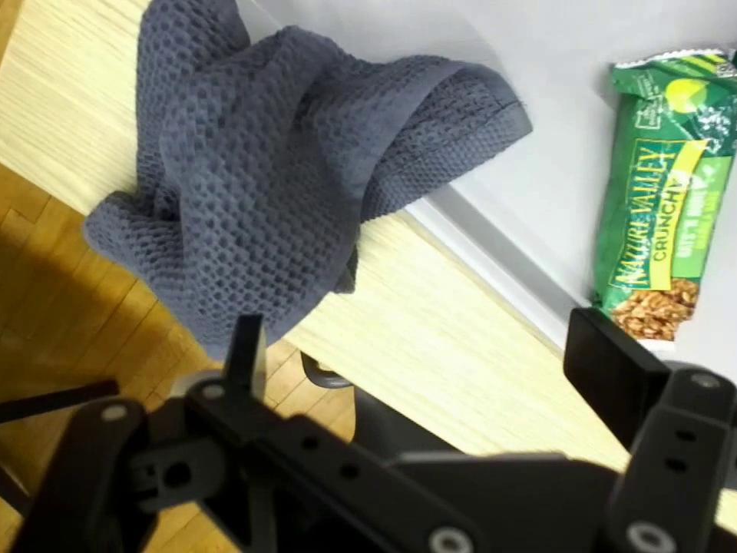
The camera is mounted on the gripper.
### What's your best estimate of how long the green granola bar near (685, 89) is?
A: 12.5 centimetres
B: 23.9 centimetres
A

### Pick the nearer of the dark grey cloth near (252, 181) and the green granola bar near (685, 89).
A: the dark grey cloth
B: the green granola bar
A

